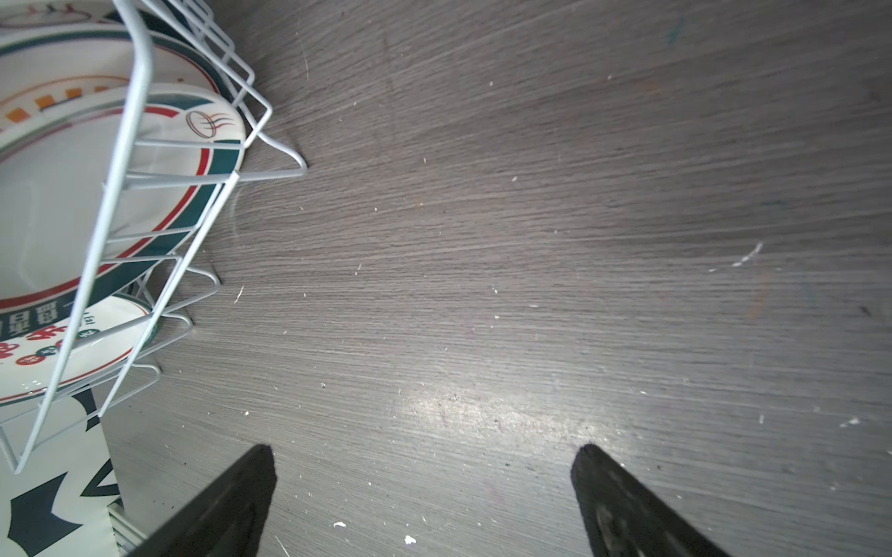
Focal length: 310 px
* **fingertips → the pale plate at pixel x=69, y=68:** 21 cm
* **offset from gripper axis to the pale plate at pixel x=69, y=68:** 16 cm to the left, then 10 cm up
